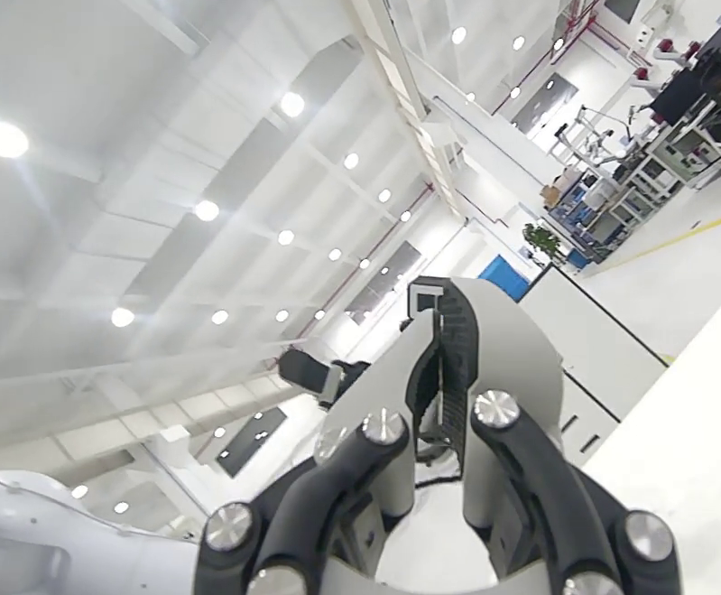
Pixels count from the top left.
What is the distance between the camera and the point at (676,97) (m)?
4.01 m
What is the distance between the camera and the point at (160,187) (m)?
3.46 m
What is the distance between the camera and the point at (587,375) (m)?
2.28 m
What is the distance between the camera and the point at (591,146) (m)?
5.63 m
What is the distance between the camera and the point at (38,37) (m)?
2.34 m
